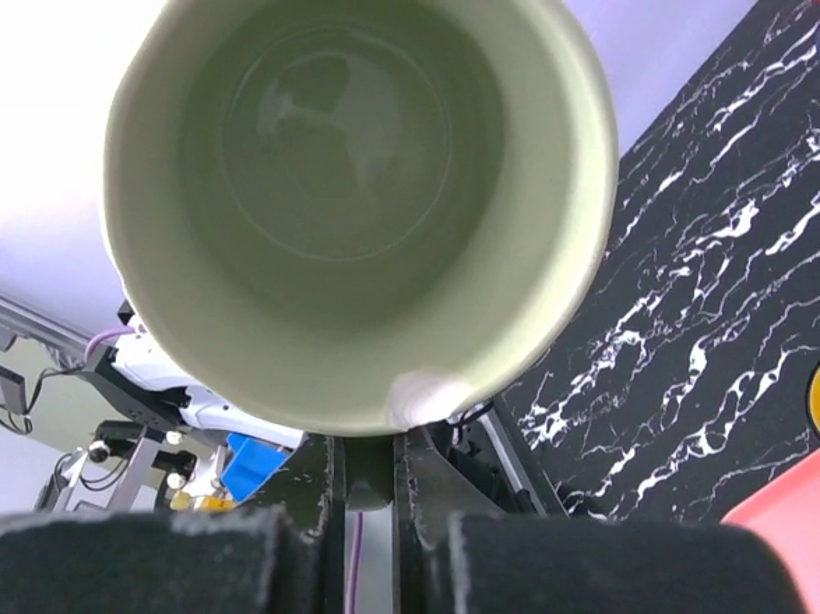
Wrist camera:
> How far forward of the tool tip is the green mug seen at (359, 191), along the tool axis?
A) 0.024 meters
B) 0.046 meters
B)
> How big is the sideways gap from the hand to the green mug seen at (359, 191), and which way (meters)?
0.003 meters left
